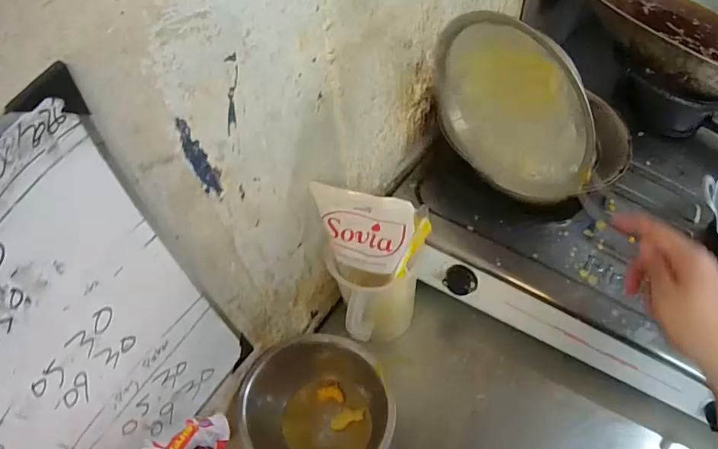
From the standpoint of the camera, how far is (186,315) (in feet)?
1.325

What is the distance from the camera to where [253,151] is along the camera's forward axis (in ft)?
1.340

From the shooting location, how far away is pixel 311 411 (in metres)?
0.607

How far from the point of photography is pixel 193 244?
395 millimetres

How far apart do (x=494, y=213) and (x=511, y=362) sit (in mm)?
216

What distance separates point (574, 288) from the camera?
55.2 centimetres

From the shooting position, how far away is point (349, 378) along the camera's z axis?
627 mm

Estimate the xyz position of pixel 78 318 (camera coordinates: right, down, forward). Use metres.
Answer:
(-0.211, 0.059, 0.296)

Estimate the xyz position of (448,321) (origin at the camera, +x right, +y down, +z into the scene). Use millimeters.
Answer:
(131, 143, 676)

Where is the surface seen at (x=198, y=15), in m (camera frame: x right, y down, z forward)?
(-0.116, -0.145, 0.289)

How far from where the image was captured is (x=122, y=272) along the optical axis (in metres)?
0.320

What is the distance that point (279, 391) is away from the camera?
2.060 feet

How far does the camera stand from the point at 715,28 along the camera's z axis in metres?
0.758
